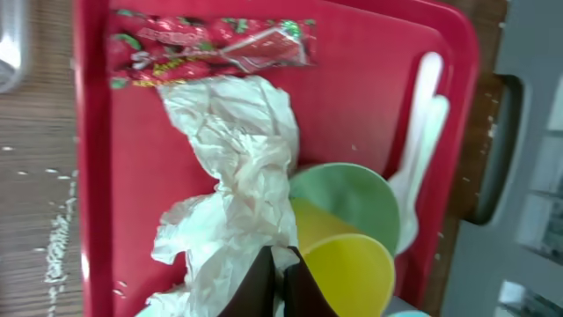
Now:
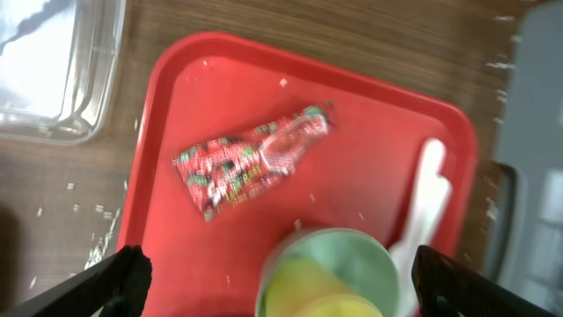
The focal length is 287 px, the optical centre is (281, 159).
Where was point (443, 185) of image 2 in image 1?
[442, 105]
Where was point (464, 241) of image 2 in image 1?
[464, 164]
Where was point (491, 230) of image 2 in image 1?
[490, 149]
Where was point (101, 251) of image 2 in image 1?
[66, 219]
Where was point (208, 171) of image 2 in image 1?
moved
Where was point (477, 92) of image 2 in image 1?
out of view
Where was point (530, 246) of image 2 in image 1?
[534, 160]
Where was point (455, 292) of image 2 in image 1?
on the gripper
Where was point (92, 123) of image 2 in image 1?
[13, 66]
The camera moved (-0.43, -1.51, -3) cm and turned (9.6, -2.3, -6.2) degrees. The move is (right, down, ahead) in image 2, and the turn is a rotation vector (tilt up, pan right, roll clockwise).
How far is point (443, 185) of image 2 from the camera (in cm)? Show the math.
Same point in image 1: (442, 105)
Lens distortion: small
With the camera's turn undone = (442, 105) rotated by (-9.6, 2.3, 6.2) degrees = (458, 171)
Disparity in x = 458 - 443 = 15 px
Pixels from centre = 458 - 281 = 177 px
Depth = (focal length * move right - pixels from centre * move ahead) / disparity = (287 * (-0.43) - 177 * (-3)) / 15 = (-123.41 - (-531)) / 15 = 407.59 / 15 = 27.2 cm
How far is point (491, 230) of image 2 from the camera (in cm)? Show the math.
Same point in image 1: (490, 149)
Lens distortion: small
With the camera's turn undone = (490, 149) rotated by (-9.6, 2.3, 6.2) degrees = (509, 222)
Disparity in x = 509 - 491 = 18 px
Pixels from centre = 509 - 281 = 228 px
Depth = (focal length * move right - pixels from centre * move ahead) / disparity = (287 * (-0.43) - 228 * (-3)) / 18 = (-123.41 - (-684)) / 18 = 560.59 / 18 = 31.1 cm
